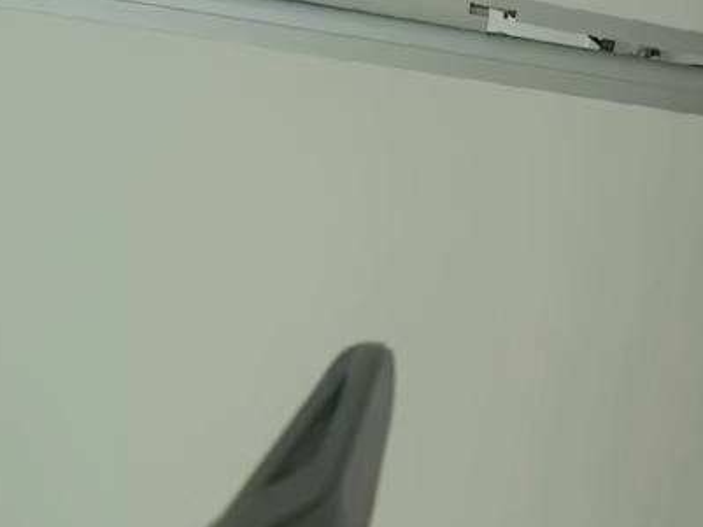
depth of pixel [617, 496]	85.5cm
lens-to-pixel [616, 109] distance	66.4cm
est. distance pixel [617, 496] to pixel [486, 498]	13.9cm
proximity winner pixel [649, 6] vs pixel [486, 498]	pixel [649, 6]
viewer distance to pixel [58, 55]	73.3cm
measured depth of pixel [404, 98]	69.4cm
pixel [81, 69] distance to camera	73.5cm
